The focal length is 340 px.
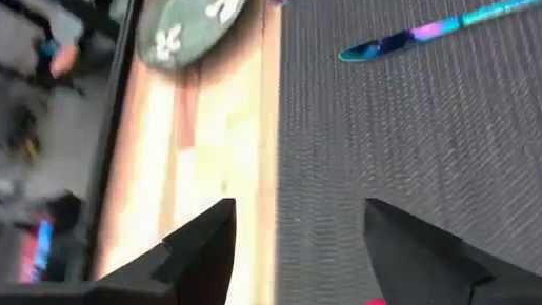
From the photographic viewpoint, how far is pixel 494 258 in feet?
0.221

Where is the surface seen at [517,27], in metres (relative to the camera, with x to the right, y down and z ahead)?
(0.206, -0.104, 0.283)

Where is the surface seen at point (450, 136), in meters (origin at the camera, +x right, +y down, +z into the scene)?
(0.149, -0.013, 0.281)

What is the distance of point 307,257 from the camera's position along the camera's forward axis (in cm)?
30.9

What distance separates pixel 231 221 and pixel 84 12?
1684mm

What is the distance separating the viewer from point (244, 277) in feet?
1.094

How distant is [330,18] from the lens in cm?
38.1

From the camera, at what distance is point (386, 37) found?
33.9 centimetres

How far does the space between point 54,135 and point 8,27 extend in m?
1.230

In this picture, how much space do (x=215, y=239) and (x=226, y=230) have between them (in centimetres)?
1.1

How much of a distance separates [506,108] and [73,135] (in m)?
2.287

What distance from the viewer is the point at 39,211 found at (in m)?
1.185

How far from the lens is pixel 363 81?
1.103 feet

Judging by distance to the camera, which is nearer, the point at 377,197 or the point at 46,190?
the point at 377,197

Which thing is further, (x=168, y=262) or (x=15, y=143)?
(x=15, y=143)

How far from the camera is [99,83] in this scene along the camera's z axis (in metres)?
2.091

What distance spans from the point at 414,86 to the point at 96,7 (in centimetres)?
157.2

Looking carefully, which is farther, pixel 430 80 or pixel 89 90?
pixel 89 90

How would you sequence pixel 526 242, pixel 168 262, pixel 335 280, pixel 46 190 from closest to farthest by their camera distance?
pixel 168 262, pixel 526 242, pixel 335 280, pixel 46 190

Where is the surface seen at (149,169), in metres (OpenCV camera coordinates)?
(-0.159, 0.023, 0.446)

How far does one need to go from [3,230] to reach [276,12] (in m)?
2.490

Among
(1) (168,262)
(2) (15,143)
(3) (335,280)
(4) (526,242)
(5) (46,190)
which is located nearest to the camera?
(1) (168,262)

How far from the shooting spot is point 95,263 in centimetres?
44.2
